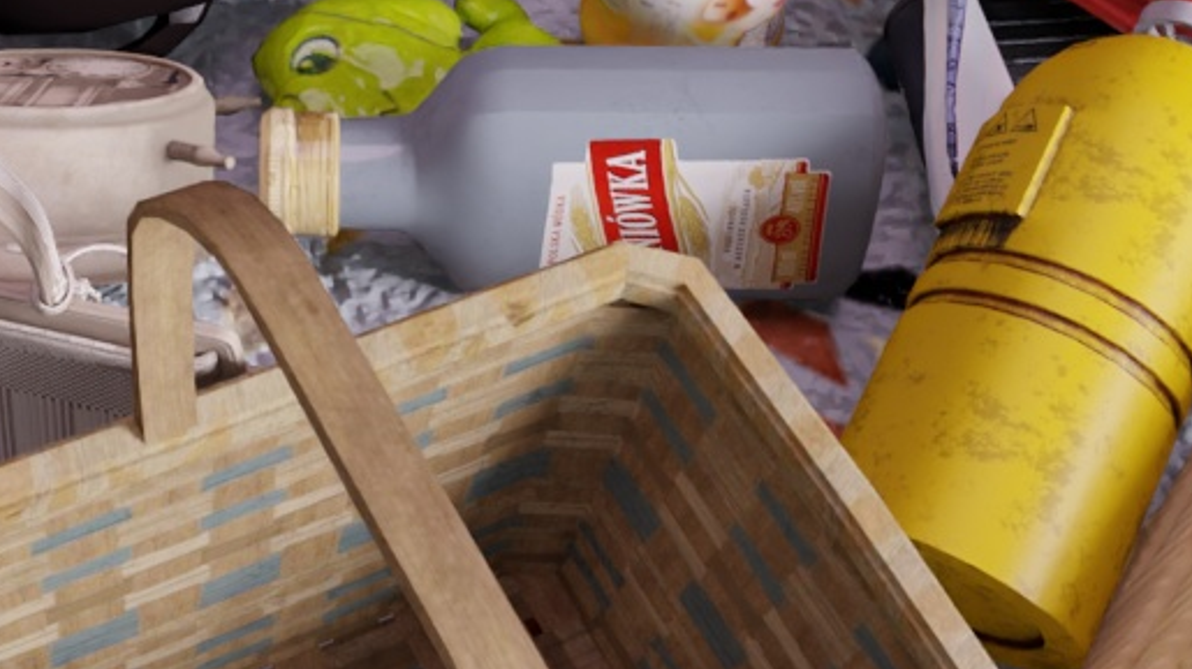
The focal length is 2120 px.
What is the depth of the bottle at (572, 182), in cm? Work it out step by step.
Endpoints: (260, 175), (881, 175)
Actual size: about 16.7 cm
Size in pixels = 881 - 260 = 621 px
Distance = focal length * actual size / size in pixels = 2120 * 16.7 / 621 = 57.0 cm
